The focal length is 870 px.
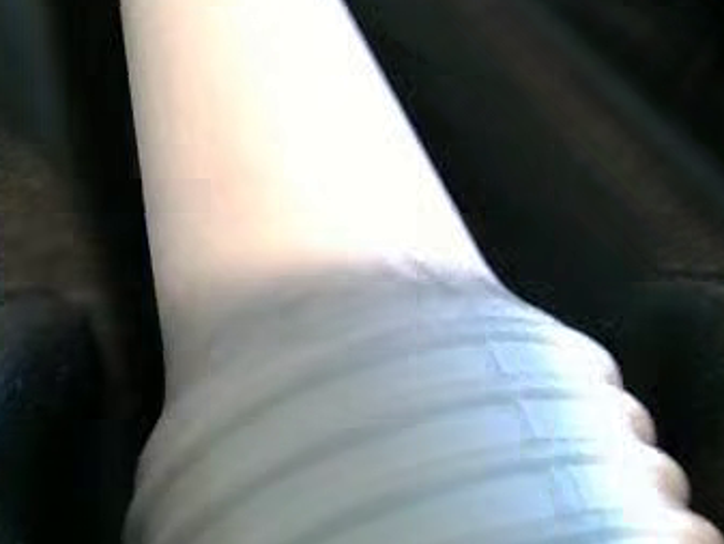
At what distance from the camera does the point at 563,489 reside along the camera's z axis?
0.210 ft

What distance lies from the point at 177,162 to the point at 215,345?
31mm

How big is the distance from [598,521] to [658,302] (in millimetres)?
34

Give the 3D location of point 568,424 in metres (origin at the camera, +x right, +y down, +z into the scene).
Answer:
(0.015, 0.011, 0.068)

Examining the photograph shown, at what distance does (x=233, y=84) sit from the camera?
10.5 cm

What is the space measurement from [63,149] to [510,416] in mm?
76

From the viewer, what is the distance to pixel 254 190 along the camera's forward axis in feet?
0.31

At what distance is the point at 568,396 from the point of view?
70mm

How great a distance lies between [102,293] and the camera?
0.11 meters

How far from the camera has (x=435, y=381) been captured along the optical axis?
0.07m

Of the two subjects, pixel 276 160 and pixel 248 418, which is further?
pixel 276 160

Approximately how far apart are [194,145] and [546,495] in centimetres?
6.0

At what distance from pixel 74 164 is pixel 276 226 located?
39 millimetres

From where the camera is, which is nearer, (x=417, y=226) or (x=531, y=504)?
(x=531, y=504)

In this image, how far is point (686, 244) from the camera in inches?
4.89

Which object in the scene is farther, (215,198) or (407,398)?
(215,198)

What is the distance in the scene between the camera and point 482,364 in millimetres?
70

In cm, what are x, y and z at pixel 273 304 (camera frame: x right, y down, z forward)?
(-0.8, 0.3, 8.2)

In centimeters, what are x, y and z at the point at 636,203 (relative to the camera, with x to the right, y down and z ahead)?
(3.9, -1.0, 12.9)

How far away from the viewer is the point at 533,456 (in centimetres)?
6.5
